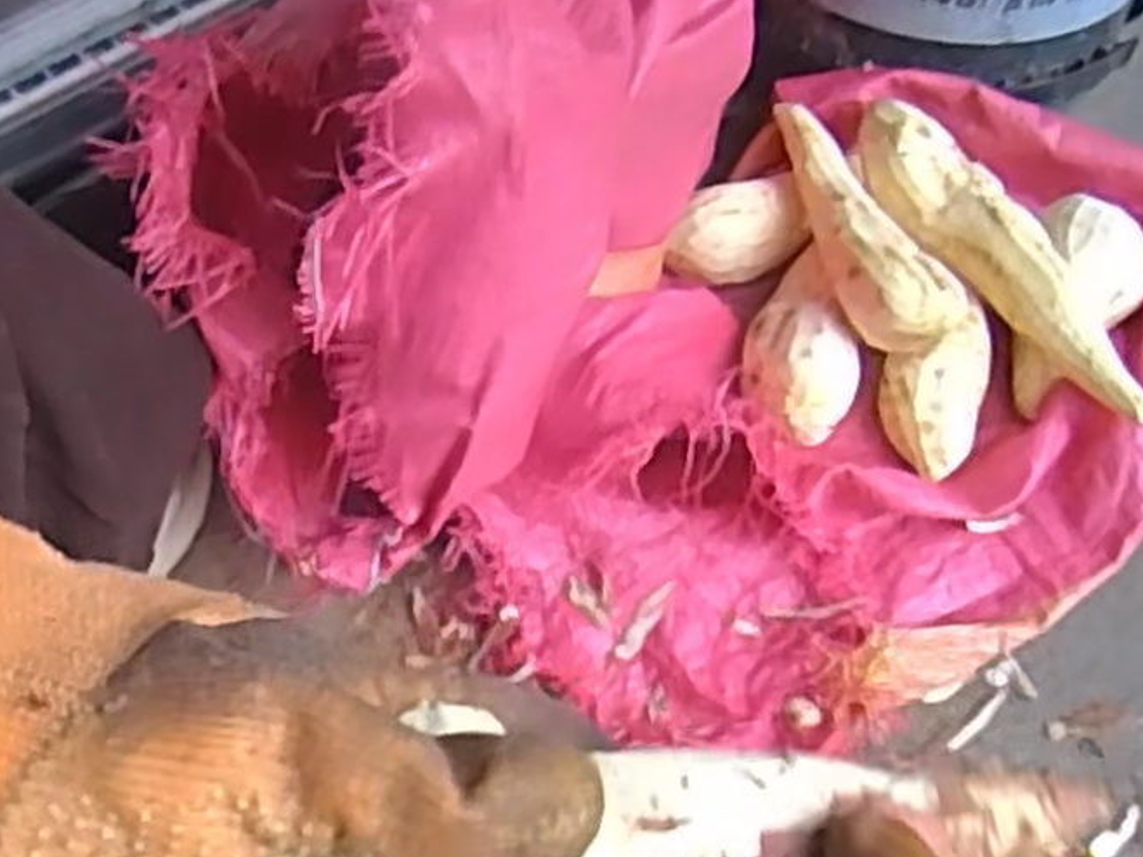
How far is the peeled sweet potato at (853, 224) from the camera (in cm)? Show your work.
Edges: (774, 106), (962, 323)
Real size: about 19.1 cm
Size in pixels = sqrt((962 - 774)^2 + (323 - 106)^2) = 287 px
Focal length: about 1320 px
Depth = focal length * real size / size in pixels = 1320 * 19.1 / 287 = 87.8 cm
